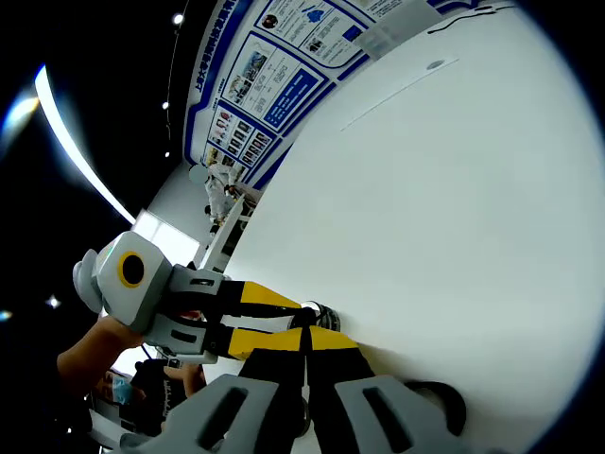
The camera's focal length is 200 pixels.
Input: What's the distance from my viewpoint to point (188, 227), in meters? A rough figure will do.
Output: 3.53 m.
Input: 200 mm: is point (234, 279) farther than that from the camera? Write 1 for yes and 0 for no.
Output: 1
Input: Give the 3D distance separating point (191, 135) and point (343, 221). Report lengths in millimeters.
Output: 3911 mm.
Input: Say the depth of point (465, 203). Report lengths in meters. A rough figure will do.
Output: 0.09 m.
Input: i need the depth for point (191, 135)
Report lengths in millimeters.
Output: 2921 mm.
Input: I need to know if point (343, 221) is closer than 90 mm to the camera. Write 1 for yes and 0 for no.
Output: 0
